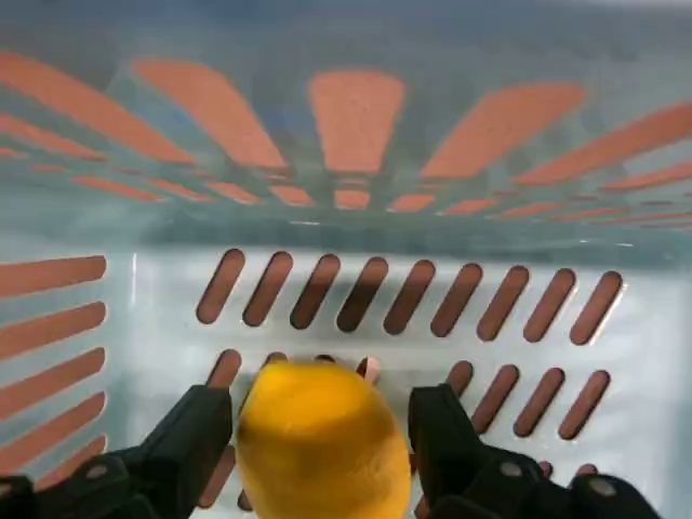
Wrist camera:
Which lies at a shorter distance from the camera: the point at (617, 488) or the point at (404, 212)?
the point at (617, 488)
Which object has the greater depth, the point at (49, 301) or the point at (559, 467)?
the point at (559, 467)
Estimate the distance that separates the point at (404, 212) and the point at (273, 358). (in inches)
3.6 inches
